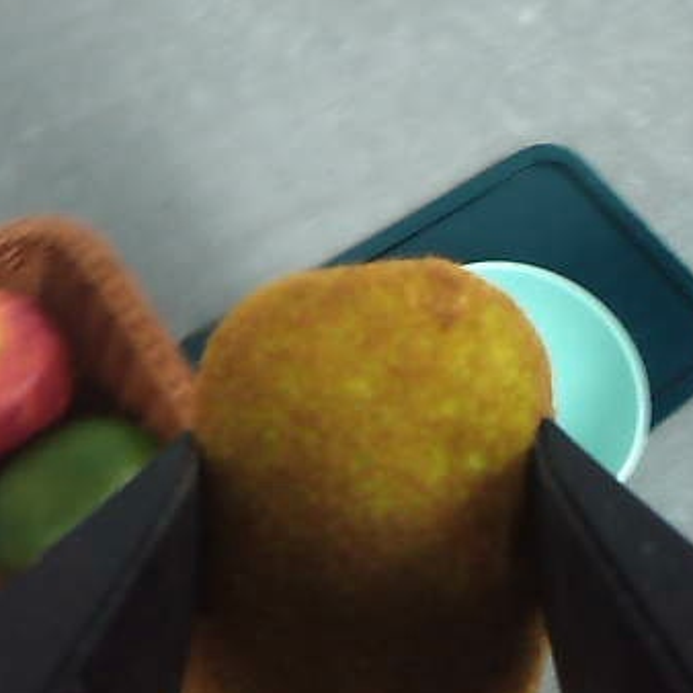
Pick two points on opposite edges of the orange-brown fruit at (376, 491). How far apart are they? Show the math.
Actual size ~ 3.7 cm
Edge pixels: (208, 486), (523, 496)
Size in the image = sqrt((523 - 208)**2 + (496 - 486)**2) = 315 px
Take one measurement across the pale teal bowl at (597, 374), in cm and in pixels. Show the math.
Actual size ~ 10.2 cm
Edge pixels: (527, 265), (638, 459)
Size in the image = sqrt((638 - 527)**2 + (459 - 265)**2) = 224 px
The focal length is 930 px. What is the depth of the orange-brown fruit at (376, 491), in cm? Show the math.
Distance = focal length * actual size / size in the image = 930 * 3.7 / 315 = 10.9 cm
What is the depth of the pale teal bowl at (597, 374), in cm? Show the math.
Distance = focal length * actual size / size in the image = 930 * 10.2 / 224 = 42.3 cm
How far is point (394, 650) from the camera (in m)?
0.101
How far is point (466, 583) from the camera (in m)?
0.102
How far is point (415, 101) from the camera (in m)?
0.560
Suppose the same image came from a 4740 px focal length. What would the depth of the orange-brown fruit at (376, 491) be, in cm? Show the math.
Distance = focal length * actual size / size in the image = 4740 * 3.7 / 315 = 55.7 cm
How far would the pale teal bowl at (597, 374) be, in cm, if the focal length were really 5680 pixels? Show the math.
Distance = focal length * actual size / size in the image = 5680 * 10.2 / 224 = 258.6 cm
